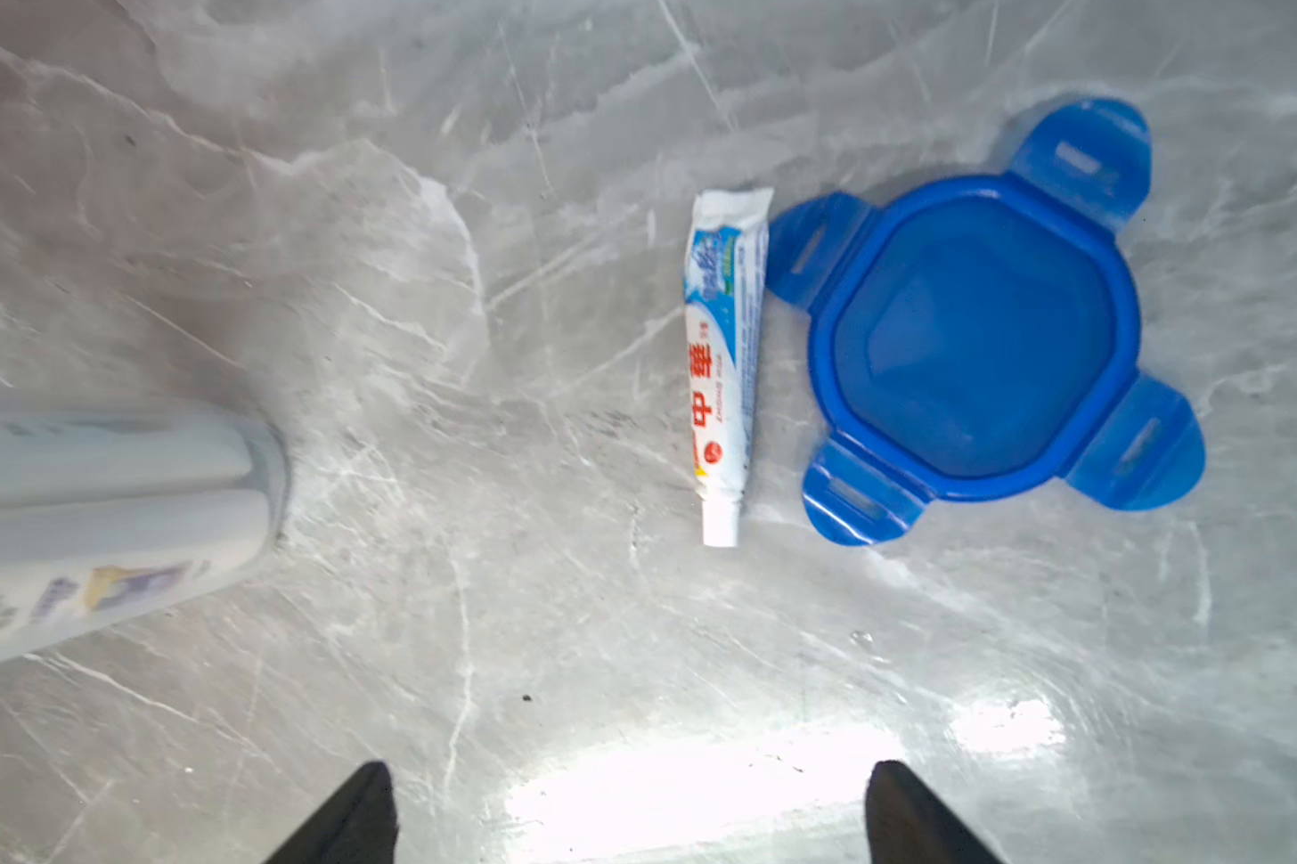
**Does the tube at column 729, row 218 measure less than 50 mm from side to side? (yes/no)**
yes

